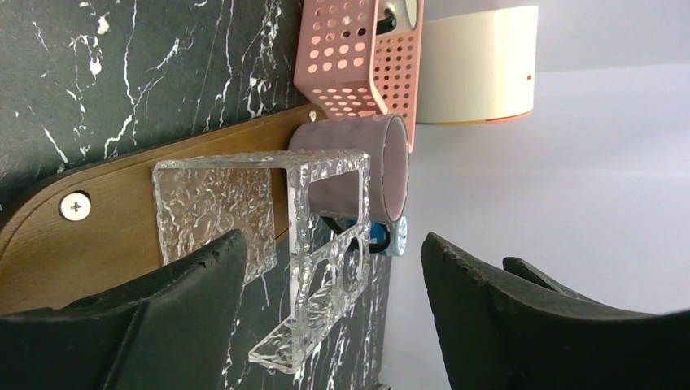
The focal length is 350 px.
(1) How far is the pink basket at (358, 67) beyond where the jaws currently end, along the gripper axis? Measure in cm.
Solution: 20.6 cm forward.
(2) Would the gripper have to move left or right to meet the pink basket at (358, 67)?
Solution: The pink basket at (358, 67)? right.
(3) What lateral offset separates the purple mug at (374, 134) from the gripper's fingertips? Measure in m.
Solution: That's 0.029 m right.
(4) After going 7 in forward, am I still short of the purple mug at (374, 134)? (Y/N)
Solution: N
